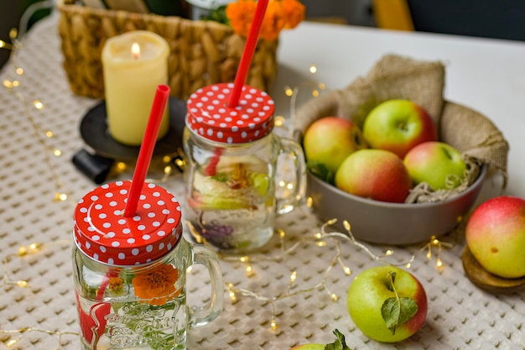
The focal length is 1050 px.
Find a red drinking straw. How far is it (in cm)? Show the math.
Position in the image: (146, 148)
Opposite edges: (127, 216), (164, 85)
Size in pixels = √((164 − 127)² + (216 − 85)²) = 136 px
Physical size ≈ 10.2 cm
Depth = focal length × physical size ÷ size in pixels = 1050 × 10.2 ÷ 136 = 78.8 cm
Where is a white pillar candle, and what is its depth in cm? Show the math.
Position in the image: (133, 83)
Opposite edges: (128, 144), (137, 30)
Size in pixels = √((137 − 128)² + (144 − 30)²) = 114 px
Physical size ≈ 11.1 cm
Depth = focal length × physical size ÷ size in pixels = 1050 × 11.1 ÷ 114 = 102.2 cm
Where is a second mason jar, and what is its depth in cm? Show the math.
Position in the image: (237, 169)
Opposite edges: (229, 83), (246, 249)
Size in pixels = √((246 − 229)² + (249 − 83)²) = 167 px
Physical size ≈ 14.8 cm
Depth = focal length × physical size ÷ size in pixels = 1050 × 14.8 ÷ 167 = 93.1 cm
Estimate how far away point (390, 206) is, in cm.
93.2
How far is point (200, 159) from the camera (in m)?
0.928
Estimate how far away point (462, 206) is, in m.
0.953
